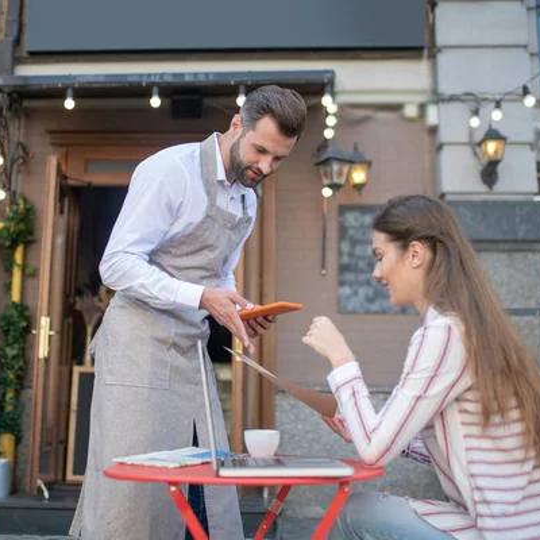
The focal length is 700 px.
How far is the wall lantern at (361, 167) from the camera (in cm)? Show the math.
Opposite edges: (357, 144), (354, 189)
True size ≈ 35.4 cm
Size in pixels = √((357 - 354)² + (189 - 144)²) = 45 px
Distance from the camera = focal length · true size / size in pixels = 700 · 35.4 / 45 = 550.7 cm
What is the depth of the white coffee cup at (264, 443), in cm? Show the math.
Opposite edges: (243, 440), (280, 440)
True size ≈ 10.7 cm
Size in pixels = 280 - 243 = 37 px
Distance from the camera = focal length · true size / size in pixels = 700 · 10.7 / 37 = 202.4 cm
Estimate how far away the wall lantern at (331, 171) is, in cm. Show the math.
Opposite edges: (333, 146), (333, 192)
True size ≈ 35.9 cm
Size in pixels = 192 - 146 = 46 px
Distance from the camera = focal length · true size / size in pixels = 700 · 35.9 / 46 = 546.3 cm
